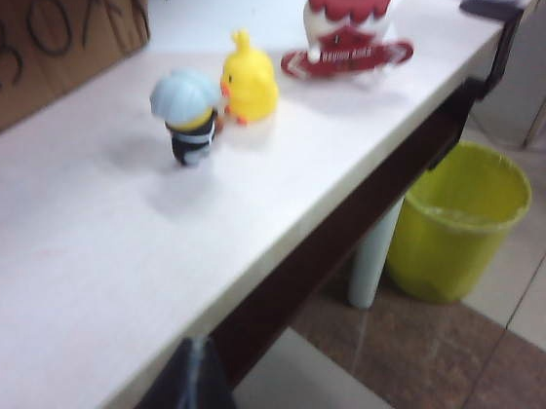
Q1. From the wrist camera's point of view, how high or low is the paper box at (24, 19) relative to the gripper's aim? Measure in centimeters.
A1. 2.7 centimeters up

Q2. Align with the paper box: left or right?
A2. left

Q3. distance from camera to the paper box? Measure in centimeters.
A3. around 29.9 centimeters

